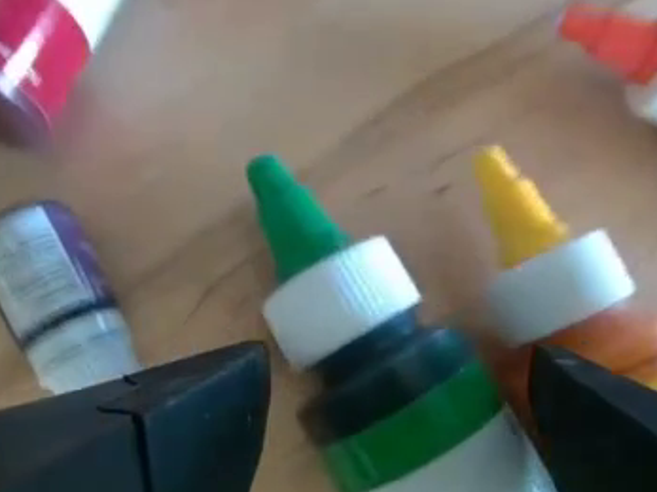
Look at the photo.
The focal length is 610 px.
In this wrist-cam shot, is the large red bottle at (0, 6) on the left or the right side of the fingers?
left
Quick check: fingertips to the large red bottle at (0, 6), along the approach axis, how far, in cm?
approx. 1.6 cm
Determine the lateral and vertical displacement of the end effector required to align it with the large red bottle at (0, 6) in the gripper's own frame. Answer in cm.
left: 7.0 cm, up: 6.0 cm
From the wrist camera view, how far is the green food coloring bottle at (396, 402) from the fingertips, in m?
approx. 0.015 m
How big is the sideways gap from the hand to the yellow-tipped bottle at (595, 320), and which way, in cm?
right: 3.4 cm
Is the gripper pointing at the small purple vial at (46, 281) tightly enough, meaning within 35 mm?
no
